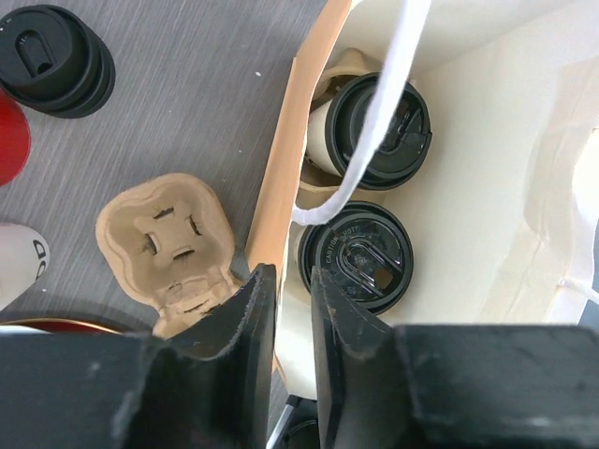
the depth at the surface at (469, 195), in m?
Roughly 0.244 metres.
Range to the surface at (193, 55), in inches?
Roughly 14.2 inches.
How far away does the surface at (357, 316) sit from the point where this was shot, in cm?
Roughly 9.1 centimetres.
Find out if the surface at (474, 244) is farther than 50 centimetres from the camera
No.
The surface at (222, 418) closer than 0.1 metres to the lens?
Yes.
